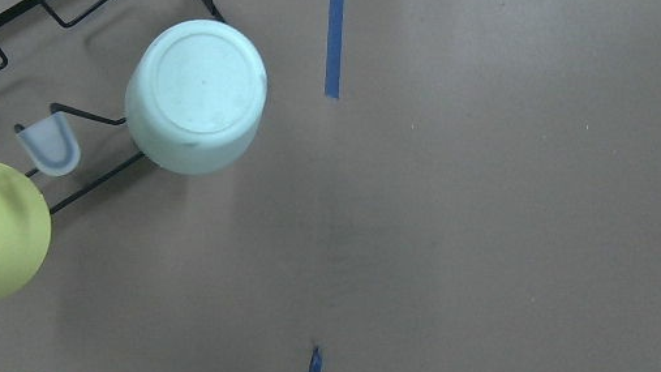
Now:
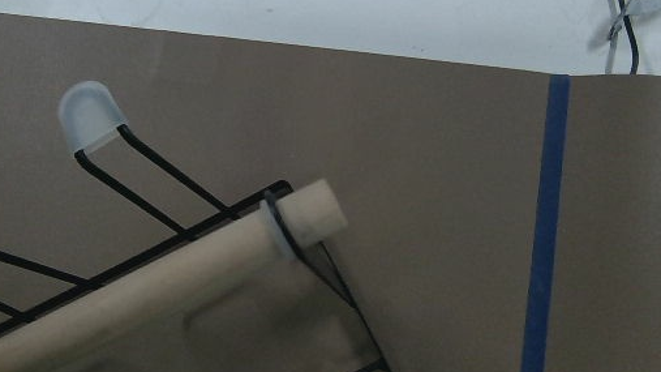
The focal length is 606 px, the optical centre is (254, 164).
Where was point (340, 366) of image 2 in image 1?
hidden
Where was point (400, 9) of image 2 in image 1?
out of view
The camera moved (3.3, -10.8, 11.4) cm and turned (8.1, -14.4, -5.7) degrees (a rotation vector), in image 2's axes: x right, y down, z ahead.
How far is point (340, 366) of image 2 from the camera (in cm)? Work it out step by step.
In image 1: hidden, so can't triangulate
Depth ≈ 28.8 cm
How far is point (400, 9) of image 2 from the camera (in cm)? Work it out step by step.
In image 1: out of view, so can't triangulate
Depth ≈ 38.4 cm
